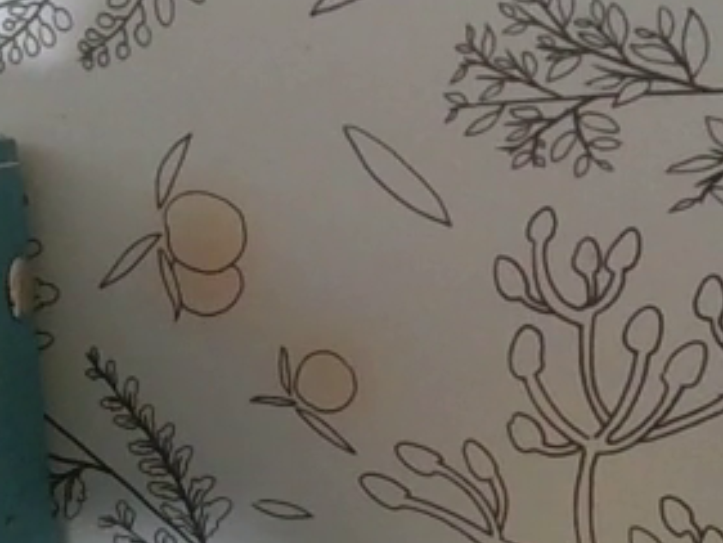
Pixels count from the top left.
In this image, the depth of the point at (217, 238) is roughly 10.7 centimetres.
The camera is separated from the point at (657, 387) by 9.8 centimetres.
The depth at the point at (65, 443) is 11.6 centimetres.
The point at (425, 232) appears at a camera distance of 10.1 centimetres.
The camera sees the point at (60, 420) at a depth of 11.5 centimetres.
The distance from the camera to the point at (590, 93) is 9.6 centimetres.
The point at (346, 477) sits 10.8 centimetres from the camera.
Measured point to point, the point at (65, 443) and the point at (425, 232) are 5.0 centimetres apart.
